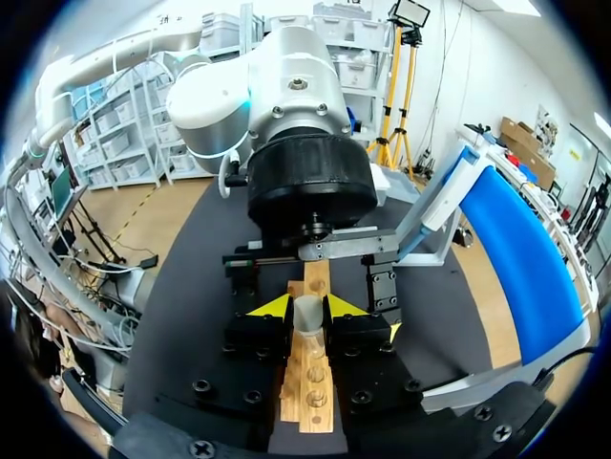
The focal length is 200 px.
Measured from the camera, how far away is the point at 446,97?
1.653m

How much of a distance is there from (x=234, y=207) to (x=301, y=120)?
42.5 cm

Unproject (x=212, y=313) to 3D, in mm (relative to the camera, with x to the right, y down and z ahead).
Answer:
(-173, 159, 303)

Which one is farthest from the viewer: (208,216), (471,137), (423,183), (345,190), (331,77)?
(423,183)

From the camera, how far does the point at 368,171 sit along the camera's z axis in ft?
0.299

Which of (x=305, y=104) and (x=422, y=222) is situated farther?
(x=422, y=222)

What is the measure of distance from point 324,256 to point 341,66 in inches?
64.62

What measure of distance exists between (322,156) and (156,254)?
5.842 ft

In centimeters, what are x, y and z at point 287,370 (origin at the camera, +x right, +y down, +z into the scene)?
(-3.1, 20.9, 23.0)

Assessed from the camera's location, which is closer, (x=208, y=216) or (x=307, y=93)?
(x=307, y=93)

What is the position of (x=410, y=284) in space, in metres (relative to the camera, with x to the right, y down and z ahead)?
(0.198, 0.120, 0.349)

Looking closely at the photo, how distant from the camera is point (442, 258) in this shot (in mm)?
364

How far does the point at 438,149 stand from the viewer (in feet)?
7.077

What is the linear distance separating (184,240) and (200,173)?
1.896 metres

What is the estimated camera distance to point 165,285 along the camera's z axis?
0.332 meters

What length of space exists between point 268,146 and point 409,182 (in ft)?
1.892

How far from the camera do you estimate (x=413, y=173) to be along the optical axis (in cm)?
228.7

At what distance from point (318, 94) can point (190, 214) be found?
49.8 centimetres

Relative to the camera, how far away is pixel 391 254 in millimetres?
139

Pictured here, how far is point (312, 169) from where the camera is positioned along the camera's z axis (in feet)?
0.259

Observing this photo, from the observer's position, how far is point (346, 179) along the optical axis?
8.1 cm

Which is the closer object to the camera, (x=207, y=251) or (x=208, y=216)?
(x=207, y=251)

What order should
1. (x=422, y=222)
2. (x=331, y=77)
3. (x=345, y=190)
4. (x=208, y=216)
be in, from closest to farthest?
(x=345, y=190), (x=331, y=77), (x=422, y=222), (x=208, y=216)
